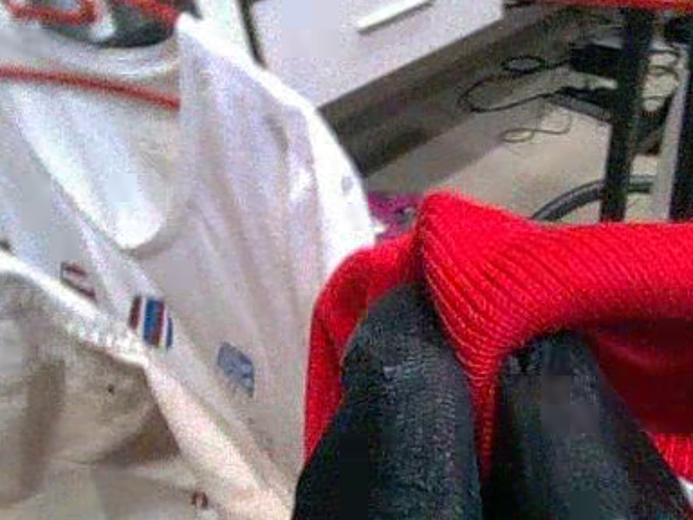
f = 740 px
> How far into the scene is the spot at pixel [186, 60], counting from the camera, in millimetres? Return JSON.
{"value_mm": 350}
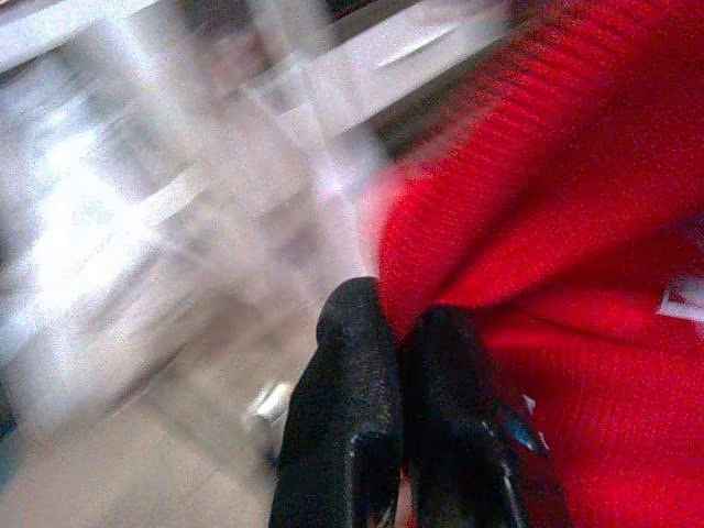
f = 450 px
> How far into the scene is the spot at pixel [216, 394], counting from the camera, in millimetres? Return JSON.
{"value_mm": 806}
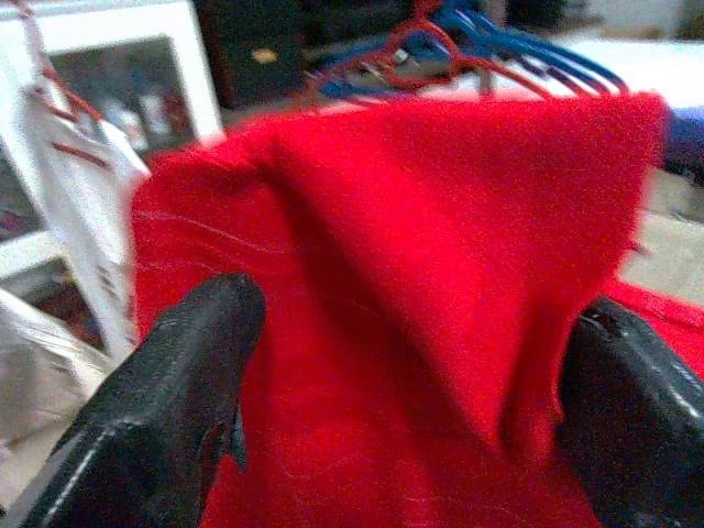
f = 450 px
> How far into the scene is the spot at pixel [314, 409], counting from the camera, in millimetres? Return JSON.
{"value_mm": 114}
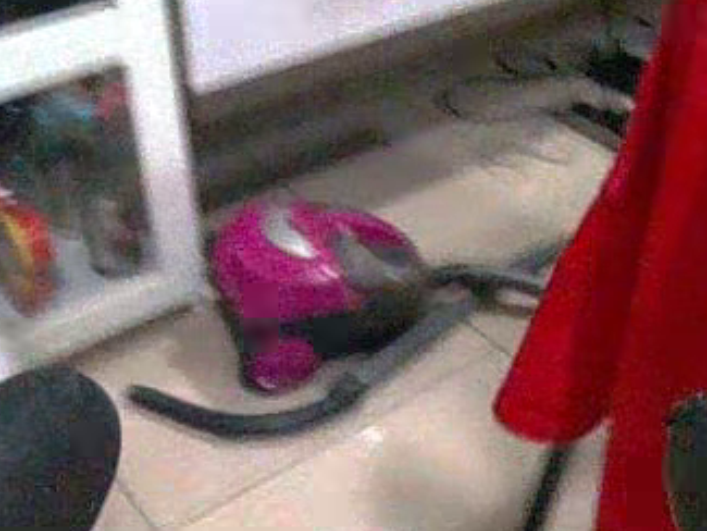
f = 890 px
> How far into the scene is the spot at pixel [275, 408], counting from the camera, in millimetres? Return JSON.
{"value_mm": 1036}
